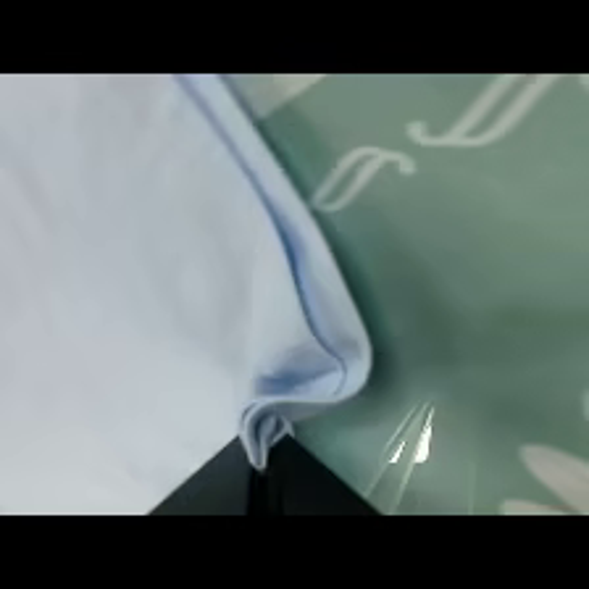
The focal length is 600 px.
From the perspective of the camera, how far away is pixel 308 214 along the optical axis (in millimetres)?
149

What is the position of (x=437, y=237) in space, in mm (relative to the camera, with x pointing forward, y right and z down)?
(134, 40, -20)

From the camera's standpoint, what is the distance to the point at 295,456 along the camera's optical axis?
167 millimetres

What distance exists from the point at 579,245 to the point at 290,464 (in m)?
0.088

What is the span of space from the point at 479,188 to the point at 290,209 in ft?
0.153

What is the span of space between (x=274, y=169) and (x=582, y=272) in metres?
0.072

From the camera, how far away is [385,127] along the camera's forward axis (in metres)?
0.127

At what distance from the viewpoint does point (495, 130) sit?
115 mm

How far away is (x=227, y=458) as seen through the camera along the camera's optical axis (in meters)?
0.165

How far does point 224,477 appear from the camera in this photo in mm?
152

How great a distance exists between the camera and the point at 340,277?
0.502 ft

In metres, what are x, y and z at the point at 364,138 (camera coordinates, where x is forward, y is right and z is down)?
(0.131, 0.024, -0.041)

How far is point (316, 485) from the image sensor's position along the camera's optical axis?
0.147m

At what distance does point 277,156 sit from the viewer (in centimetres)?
14.7

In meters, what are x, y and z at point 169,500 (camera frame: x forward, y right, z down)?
(0.138, -0.020, 0.040)
